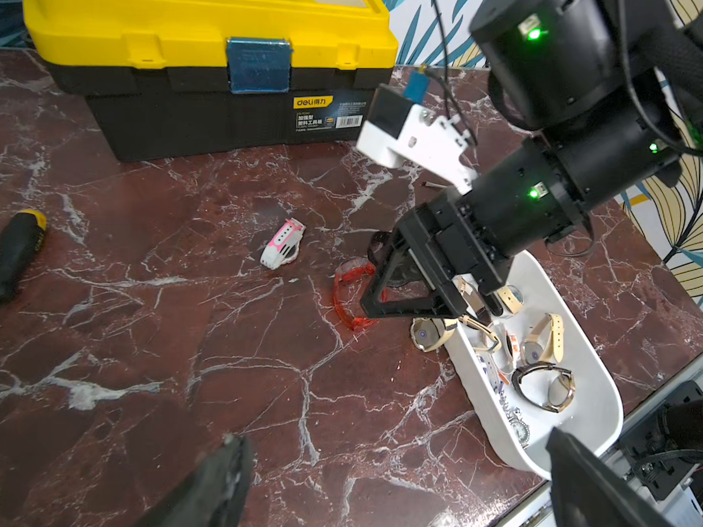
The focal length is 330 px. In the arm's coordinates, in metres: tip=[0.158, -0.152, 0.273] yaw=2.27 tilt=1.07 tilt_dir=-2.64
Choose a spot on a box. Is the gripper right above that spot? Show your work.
Box: pixel (586, 370)
Spot straight below the gripper: (301, 473)
Gap right in the image ≈ 0.327 m
Gap up in the image ≈ 0.104 m
Image right, in the arm's axes = (cos(yaw), sin(yaw)) = (cos(2.27), sin(2.27)) = (-0.644, 0.765)
Image up, in the arm's axes = (-sin(yaw), cos(yaw)) = (-0.765, -0.644)
Move = gap right × image right + gap up × image up = 0.327 × (-0.644, 0.765) + 0.104 × (-0.765, -0.644) = (-0.290, 0.183) m
Target = tip + move = (0.158, -0.152) + (-0.290, 0.183) = (-0.132, 0.031) m
Length of the move = √((-0.290)² + 0.183²) = 0.343 m
Lined up (within 0.02 m)? 0.343 ≥ 0.02, so no
